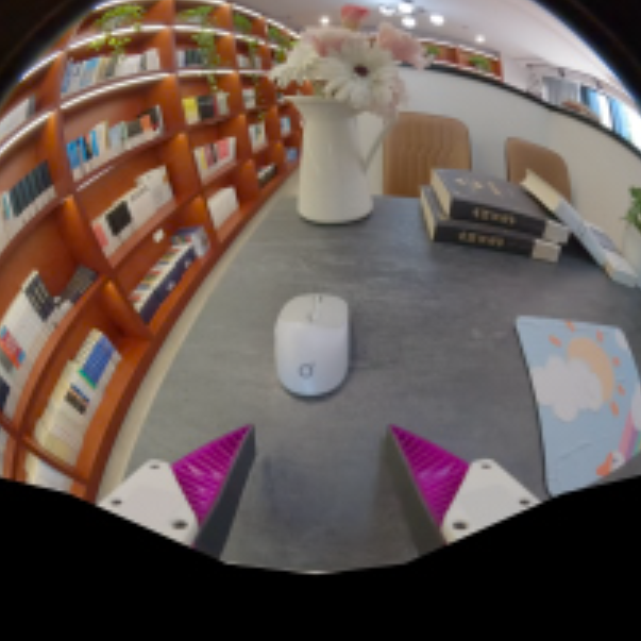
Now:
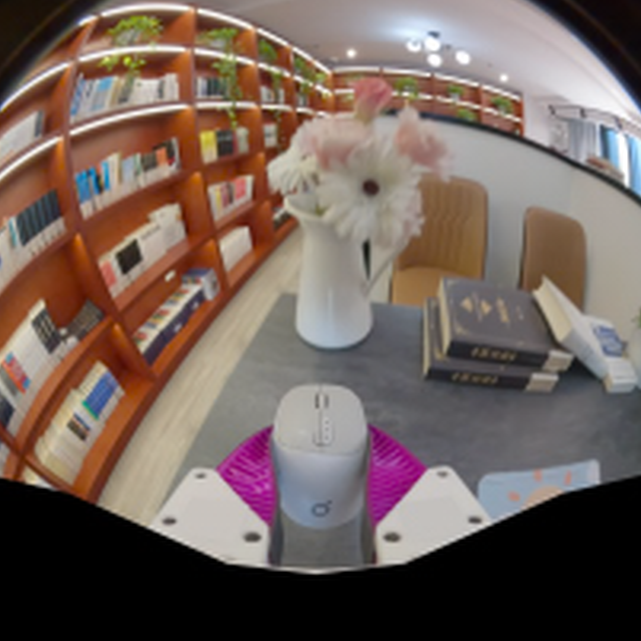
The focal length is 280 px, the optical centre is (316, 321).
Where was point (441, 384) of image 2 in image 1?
[450, 244]
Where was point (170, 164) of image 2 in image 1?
[154, 129]
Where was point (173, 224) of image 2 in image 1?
[161, 186]
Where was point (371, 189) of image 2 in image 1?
[362, 72]
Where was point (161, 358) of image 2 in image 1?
[156, 317]
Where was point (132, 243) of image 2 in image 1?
[121, 205]
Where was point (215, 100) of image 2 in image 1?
[195, 68]
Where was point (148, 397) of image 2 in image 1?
[146, 357]
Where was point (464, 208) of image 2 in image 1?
[446, 143]
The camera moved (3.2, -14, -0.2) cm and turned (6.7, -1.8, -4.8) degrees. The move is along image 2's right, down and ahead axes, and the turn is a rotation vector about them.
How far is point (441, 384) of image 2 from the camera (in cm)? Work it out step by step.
Same point in image 1: (450, 244)
Lens distortion: too large to triangulate
Depth by eye ≈ 36.3 cm
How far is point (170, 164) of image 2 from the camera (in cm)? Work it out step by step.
Same point in image 1: (154, 129)
Lens distortion: too large to triangulate
Depth by eye ≈ 126.7 cm
